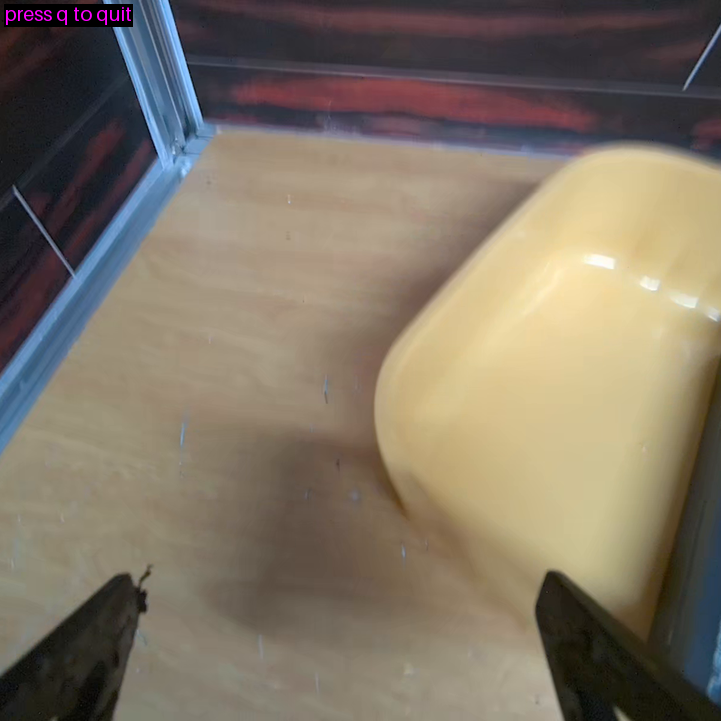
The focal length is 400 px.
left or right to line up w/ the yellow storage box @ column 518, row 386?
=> right
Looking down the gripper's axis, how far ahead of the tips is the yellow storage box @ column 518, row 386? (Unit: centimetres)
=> 13.2
